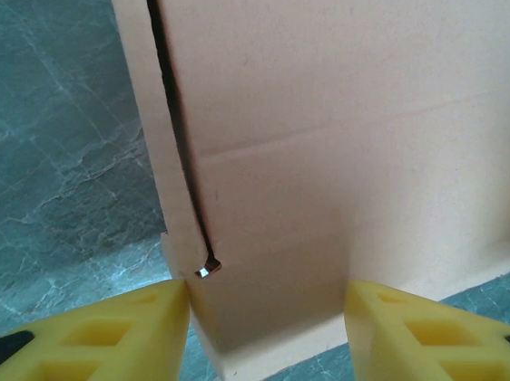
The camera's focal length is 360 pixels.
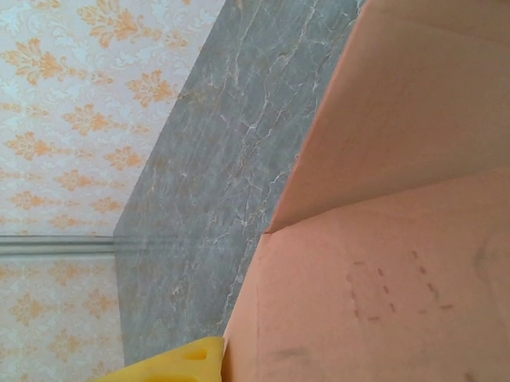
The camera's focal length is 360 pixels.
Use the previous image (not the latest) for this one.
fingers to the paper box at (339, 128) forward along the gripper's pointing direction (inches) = 0.4
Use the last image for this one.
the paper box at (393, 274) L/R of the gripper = right
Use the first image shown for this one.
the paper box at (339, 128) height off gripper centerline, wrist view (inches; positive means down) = -1.7
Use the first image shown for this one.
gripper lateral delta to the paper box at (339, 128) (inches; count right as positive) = 0.7
